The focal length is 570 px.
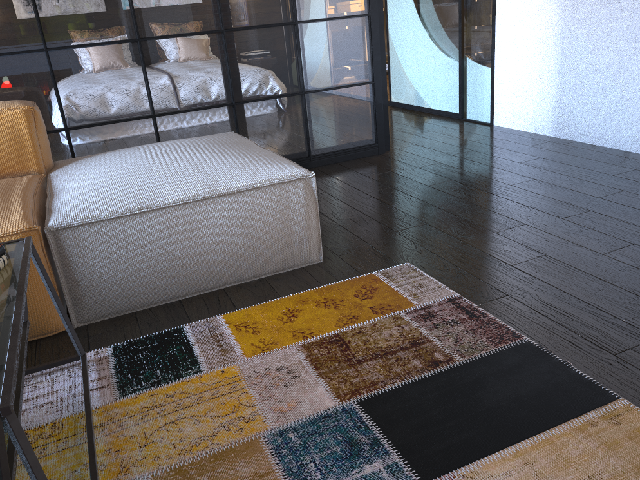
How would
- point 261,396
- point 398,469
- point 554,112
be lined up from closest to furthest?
point 398,469
point 261,396
point 554,112

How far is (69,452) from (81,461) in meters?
0.05

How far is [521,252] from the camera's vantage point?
6.66 ft

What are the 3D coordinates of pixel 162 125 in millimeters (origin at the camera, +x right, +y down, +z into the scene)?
(-828, -603, 3000)

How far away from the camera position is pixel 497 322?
1.59 meters

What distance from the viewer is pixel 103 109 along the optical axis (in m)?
2.86

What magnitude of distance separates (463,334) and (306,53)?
2.15 meters

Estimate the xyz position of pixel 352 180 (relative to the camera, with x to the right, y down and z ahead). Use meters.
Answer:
(0.18, -0.32, 3.08)

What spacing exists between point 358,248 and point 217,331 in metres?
0.72

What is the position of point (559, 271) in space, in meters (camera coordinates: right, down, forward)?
(0.78, 0.10, 1.86)

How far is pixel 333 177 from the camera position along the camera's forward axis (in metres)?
3.17

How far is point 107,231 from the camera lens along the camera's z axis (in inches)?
69.0

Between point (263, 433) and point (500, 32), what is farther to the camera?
point (500, 32)

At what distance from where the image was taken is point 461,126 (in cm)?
411

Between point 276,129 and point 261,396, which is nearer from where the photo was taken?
point 261,396

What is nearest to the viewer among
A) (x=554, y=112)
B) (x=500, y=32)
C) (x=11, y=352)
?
(x=11, y=352)

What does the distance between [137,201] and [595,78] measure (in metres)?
2.64

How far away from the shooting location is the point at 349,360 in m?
1.49

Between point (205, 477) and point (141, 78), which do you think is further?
point (141, 78)

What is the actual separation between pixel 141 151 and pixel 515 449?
177cm

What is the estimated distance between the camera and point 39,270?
144 centimetres

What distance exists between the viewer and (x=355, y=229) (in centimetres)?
240

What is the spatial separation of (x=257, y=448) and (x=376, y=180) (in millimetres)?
2019
